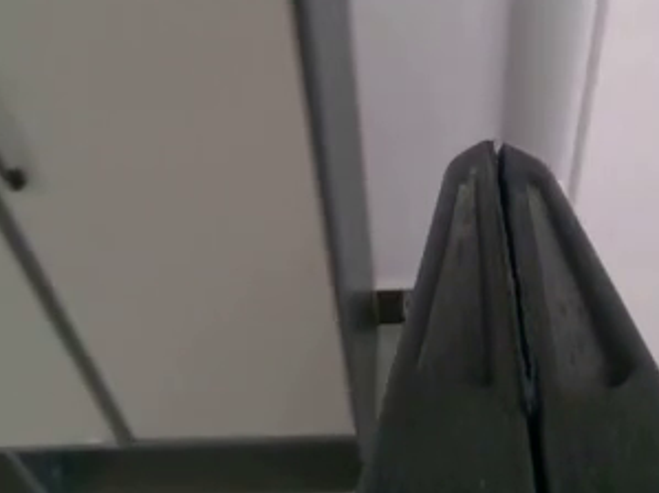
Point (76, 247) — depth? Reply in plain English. Roughly 67.9 centimetres.
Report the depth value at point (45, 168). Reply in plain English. Point (45, 168) sits about 61.6 centimetres away.
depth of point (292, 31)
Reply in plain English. About 51.7 centimetres.
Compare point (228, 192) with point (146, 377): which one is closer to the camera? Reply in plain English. Point (228, 192) is closer to the camera.
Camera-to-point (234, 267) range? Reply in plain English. Approximately 68.8 centimetres.
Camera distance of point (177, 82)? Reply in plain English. Looks like 55.2 centimetres.
